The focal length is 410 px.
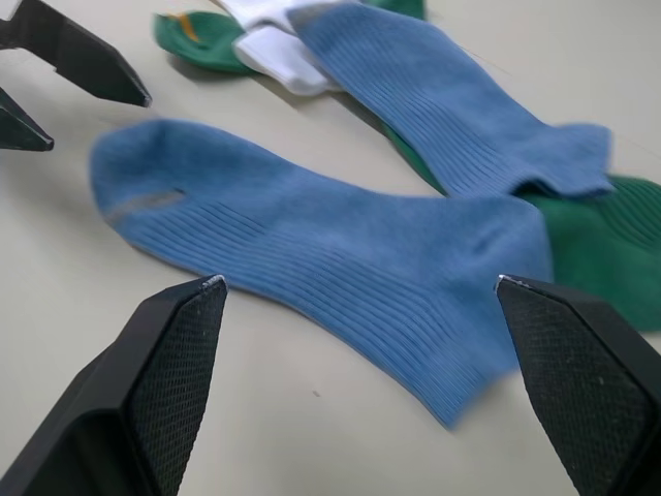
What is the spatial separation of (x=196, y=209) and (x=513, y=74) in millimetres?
234

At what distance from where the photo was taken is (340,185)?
205 mm

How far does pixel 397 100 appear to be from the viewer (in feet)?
0.791

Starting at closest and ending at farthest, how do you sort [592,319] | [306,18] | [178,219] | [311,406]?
1. [592,319]
2. [311,406]
3. [178,219]
4. [306,18]

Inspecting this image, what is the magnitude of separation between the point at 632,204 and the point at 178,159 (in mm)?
225

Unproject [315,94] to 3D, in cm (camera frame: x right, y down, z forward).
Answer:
(-1.0, -9.6, 25.8)

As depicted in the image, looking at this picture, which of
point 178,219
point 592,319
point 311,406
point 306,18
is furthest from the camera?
point 306,18

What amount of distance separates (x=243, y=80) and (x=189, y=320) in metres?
0.225

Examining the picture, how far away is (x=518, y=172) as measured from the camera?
0.658 feet

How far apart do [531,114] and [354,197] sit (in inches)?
5.33

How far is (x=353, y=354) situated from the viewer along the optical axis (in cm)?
15.8

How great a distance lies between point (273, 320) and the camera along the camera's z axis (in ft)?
0.541

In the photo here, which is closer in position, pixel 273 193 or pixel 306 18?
pixel 273 193

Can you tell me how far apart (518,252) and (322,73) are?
165 millimetres

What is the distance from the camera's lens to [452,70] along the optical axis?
24.8 centimetres

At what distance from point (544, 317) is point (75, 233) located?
0.638 ft

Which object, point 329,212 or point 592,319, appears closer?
point 592,319

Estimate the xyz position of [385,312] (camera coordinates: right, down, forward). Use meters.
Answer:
(0.022, 0.027, 0.164)

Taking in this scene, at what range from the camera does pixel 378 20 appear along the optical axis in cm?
24.7

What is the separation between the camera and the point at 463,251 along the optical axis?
0.592ft

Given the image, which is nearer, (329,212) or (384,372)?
(384,372)

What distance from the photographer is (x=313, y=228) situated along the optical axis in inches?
7.44

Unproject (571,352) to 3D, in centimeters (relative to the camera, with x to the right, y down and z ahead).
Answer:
(4.3, 1.9, 7.2)
